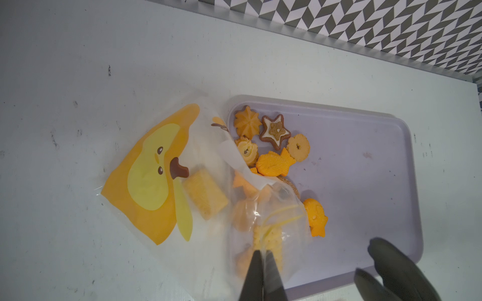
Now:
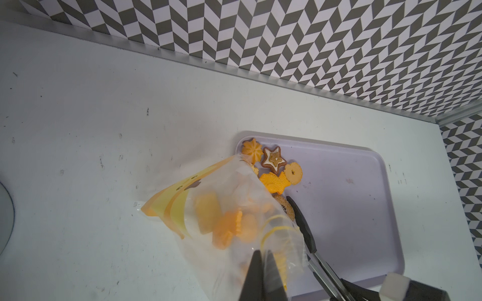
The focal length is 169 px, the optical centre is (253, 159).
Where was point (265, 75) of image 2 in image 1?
[265, 20]
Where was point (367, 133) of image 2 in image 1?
[391, 96]
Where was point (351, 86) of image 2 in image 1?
[375, 34]
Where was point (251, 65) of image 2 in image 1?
[247, 5]
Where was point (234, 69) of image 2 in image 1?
[224, 12]
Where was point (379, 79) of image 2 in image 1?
[413, 22]
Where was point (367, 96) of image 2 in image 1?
[394, 48]
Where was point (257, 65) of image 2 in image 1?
[255, 5]
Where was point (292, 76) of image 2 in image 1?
[300, 20]
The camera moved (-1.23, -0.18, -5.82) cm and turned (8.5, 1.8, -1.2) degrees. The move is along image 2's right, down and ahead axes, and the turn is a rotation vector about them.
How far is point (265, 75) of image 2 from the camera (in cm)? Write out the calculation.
In image 1: (265, 20)
Lens distortion: small, but non-square pixels can throw off triangulation
Estimated depth ≈ 38.9 cm
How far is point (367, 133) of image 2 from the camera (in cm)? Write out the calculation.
In image 1: (391, 96)
Lens distortion: small
With the camera's turn undone = (391, 96) rotated by (-8.5, -1.8, 1.2) degrees = (378, 127)
Parallax in x = 378 − 367 = 11 px
Pixels from centre = 378 − 253 = 125 px
Depth = (focal length × move right − pixels from centre × move ahead) / parallax = (169 × (-1.23) − 125 × (-5.82)) / 11 = (-207.87 − (-727.5)) / 11 = 519.63 / 11 = 47.2 cm
